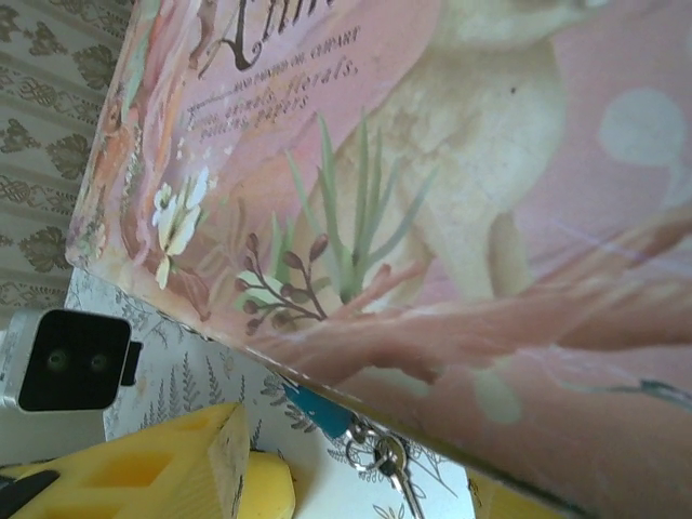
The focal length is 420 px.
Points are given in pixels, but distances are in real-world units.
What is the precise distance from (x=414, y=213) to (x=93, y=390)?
19.0 cm

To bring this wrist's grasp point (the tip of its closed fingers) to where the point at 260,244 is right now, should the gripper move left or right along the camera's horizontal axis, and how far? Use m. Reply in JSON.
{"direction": "left", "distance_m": 0.018}

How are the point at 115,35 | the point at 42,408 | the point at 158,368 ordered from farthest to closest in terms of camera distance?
the point at 115,35 > the point at 158,368 > the point at 42,408

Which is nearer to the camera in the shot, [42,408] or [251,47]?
[251,47]

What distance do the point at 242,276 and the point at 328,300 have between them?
0.084 feet

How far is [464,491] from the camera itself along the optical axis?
128mm

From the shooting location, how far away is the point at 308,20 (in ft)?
0.278

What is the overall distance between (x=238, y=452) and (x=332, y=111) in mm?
70

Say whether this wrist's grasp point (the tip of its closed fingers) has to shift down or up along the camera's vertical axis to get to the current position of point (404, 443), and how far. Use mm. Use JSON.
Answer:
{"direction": "down", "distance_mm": 29}

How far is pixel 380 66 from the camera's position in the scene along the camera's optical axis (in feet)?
0.218

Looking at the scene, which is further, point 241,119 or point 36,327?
point 36,327

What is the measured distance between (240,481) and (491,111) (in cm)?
8.5

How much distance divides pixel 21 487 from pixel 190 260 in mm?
53

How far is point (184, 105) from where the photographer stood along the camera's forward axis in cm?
12.5

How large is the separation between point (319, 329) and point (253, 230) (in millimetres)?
29

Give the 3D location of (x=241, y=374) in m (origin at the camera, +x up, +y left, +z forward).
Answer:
(-0.062, 0.058, 0.226)

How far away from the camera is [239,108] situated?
0.324 ft

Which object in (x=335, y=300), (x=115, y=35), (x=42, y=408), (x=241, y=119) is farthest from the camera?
(x=115, y=35)

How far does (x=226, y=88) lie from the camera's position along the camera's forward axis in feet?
0.348

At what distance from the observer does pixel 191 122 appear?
4.64 inches

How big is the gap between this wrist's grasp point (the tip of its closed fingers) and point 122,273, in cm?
8.8

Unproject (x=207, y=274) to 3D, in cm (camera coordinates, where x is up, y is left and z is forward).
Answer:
(-0.3, 3.1, 9.3)

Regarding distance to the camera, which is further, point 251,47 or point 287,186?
point 251,47

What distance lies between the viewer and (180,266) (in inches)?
4.10

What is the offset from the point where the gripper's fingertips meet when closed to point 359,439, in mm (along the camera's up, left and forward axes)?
(-33, -3, 67)

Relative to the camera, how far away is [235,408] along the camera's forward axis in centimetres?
8.6

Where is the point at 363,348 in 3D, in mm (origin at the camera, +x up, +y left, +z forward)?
(-12, -2, 57)
